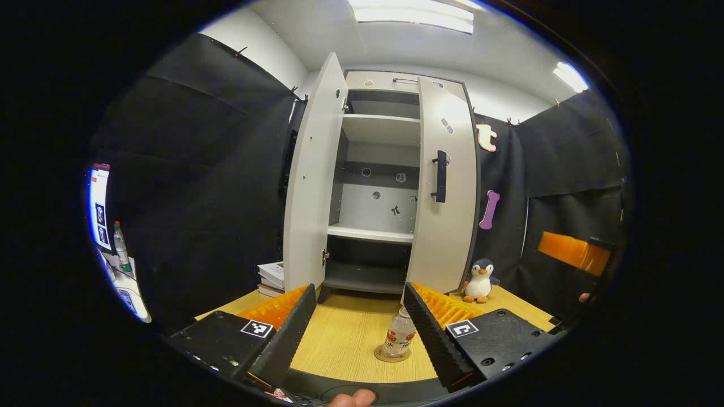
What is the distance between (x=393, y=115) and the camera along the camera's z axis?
74.7 cm

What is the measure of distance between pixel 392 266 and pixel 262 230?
0.807 m

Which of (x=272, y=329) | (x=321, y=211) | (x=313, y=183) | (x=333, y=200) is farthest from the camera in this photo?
(x=333, y=200)

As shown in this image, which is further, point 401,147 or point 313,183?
point 401,147

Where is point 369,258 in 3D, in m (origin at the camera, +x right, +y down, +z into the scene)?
(0.017, 0.263, 0.800)

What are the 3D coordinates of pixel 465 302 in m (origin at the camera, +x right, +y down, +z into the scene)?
(0.435, 0.474, 0.600)

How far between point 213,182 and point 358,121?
0.781m

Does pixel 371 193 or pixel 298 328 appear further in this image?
pixel 371 193

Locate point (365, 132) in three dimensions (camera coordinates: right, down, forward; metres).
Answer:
(-0.003, -0.341, 0.685)

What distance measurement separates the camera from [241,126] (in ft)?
2.485

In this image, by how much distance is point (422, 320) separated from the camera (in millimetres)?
95

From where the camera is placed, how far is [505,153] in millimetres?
836

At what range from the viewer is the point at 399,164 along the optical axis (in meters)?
0.803

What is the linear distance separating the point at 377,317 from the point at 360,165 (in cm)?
71.1

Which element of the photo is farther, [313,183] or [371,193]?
[371,193]

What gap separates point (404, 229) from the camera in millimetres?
806

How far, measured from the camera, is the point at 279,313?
89 millimetres

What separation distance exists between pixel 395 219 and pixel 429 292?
689mm

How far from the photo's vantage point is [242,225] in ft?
2.834

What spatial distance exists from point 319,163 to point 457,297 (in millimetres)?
834

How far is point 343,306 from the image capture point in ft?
1.871

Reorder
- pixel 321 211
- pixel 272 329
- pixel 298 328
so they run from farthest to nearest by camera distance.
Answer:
pixel 321 211 > pixel 298 328 > pixel 272 329

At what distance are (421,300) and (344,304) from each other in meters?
0.593
